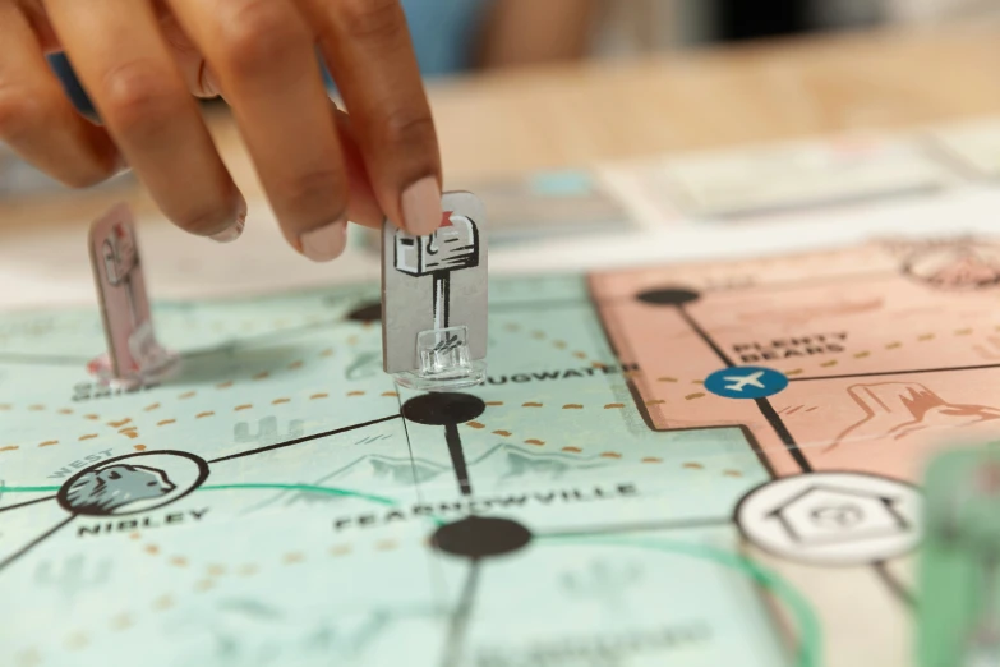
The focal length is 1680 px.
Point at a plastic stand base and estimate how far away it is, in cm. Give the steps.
Pixel: (443, 362)
Edges: (392, 376), (483, 360)
Size in pixels = √((483 − 392)² + (376 − 360)²) = 92 px
Physical size ≈ 1.9 cm
Depth = focal length × physical size ÷ size in pixels = 1680 × 1.9 ÷ 92 = 34.7 cm
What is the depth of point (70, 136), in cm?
34.8
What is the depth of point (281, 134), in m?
0.314
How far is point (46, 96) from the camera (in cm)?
34.5
